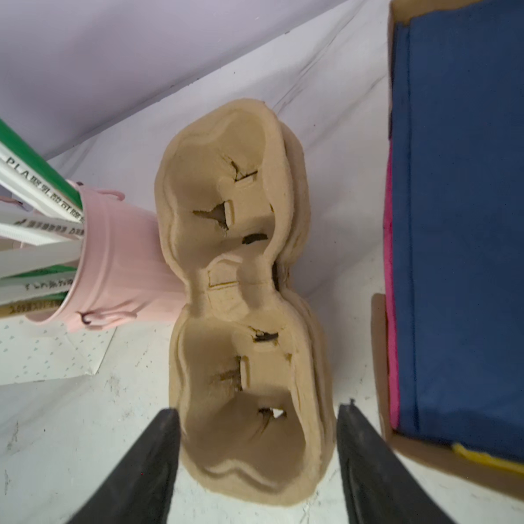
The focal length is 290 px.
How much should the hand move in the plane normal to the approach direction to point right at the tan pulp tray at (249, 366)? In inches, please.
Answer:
left 0.1in, down 2.9in
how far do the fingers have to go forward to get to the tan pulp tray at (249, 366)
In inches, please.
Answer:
3.6in
